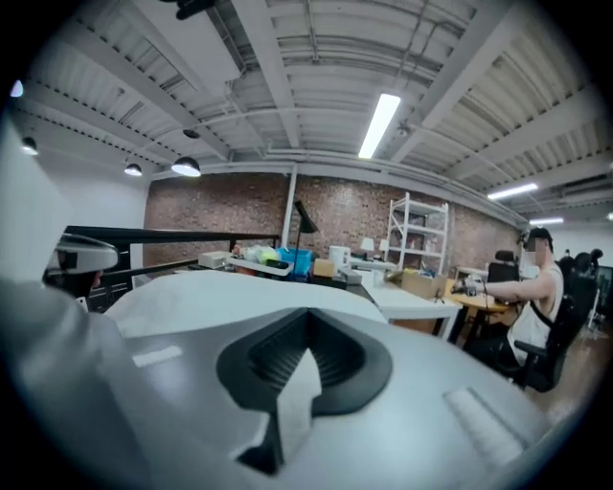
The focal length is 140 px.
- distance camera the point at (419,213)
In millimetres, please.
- 2674mm.
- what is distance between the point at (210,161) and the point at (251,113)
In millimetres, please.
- 2750mm.
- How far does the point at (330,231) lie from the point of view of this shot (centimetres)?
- 294.3cm.
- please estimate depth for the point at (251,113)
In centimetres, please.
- 147.3cm.
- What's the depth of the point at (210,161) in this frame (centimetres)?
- 329.9cm.
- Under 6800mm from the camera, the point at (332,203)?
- Yes.
